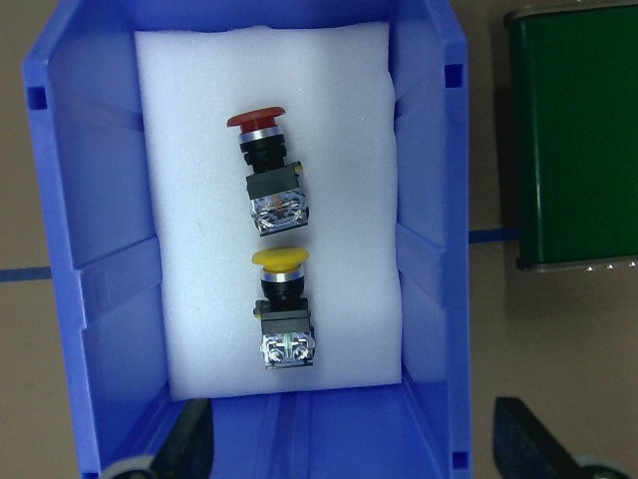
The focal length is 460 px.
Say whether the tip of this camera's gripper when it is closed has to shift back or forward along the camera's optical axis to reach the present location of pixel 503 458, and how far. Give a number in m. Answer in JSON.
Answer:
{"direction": "back", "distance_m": 0.022}

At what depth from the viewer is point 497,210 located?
1.185 ft

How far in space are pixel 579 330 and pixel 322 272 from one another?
222 millimetres

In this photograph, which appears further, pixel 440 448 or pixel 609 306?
pixel 609 306

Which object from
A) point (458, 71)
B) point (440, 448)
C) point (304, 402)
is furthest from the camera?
point (304, 402)

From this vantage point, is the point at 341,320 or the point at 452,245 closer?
the point at 452,245

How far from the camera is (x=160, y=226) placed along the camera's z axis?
0.326 m

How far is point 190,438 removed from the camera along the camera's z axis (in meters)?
0.122

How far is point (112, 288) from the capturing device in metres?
0.257

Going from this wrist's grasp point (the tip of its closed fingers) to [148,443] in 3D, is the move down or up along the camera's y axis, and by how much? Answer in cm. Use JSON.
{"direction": "down", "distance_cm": 7.0}

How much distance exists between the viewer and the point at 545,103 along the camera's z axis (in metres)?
0.283

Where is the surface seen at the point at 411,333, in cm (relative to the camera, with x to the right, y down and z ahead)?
(6.0, 6.2, 31.0)

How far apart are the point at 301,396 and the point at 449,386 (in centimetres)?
14.1

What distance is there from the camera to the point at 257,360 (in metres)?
0.341

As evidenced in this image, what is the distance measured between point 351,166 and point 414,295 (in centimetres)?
10.0

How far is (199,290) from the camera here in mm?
334

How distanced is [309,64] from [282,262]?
13.5cm

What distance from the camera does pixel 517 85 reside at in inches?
11.30

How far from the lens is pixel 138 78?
1.019ft

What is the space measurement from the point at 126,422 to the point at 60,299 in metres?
0.090

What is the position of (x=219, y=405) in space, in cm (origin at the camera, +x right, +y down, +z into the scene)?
(-7.4, 12.0, 33.8)

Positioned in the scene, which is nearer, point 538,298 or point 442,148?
point 442,148

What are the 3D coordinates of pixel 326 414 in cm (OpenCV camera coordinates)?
(0.3, 12.0, 31.9)

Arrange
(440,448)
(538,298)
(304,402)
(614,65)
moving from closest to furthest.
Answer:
(440,448), (614,65), (304,402), (538,298)

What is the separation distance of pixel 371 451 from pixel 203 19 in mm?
295

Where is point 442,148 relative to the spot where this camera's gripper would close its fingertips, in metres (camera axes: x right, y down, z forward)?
(0.045, -0.102, 0.061)

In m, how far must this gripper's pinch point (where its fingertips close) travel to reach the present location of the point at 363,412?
0.170
